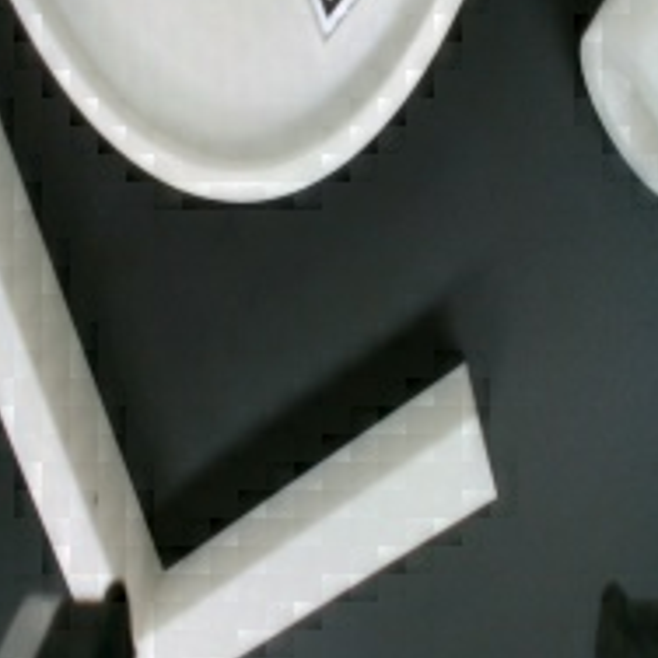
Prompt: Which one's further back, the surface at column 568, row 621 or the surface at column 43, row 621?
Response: surface at column 568, row 621

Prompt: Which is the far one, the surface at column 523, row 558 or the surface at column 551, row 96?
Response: surface at column 523, row 558

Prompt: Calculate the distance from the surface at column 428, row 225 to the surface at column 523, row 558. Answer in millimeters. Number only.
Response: 95

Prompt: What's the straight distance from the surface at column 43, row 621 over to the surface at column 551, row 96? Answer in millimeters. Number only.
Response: 190

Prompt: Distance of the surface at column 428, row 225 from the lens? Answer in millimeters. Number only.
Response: 217

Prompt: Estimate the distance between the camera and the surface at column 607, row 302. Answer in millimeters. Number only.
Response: 217

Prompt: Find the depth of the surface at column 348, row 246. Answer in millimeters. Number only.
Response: 222

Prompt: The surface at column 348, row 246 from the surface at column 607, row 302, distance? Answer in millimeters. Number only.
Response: 102

